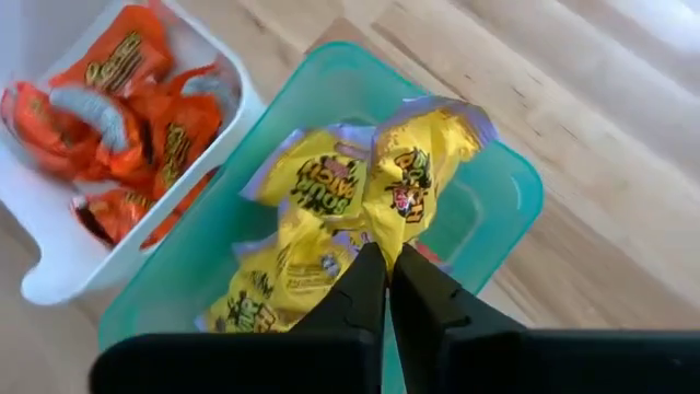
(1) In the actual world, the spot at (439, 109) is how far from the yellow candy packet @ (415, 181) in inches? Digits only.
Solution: 1.2
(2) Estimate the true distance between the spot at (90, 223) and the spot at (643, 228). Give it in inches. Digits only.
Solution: 13.0
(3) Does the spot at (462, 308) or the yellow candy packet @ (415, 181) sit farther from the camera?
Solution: yellow candy packet @ (415, 181)
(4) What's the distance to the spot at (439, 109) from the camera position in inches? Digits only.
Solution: 4.7
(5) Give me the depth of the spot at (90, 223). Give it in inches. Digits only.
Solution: 8.5
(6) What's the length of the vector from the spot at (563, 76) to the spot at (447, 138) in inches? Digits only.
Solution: 6.2
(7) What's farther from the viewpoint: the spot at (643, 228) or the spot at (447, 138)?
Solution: spot at (643, 228)
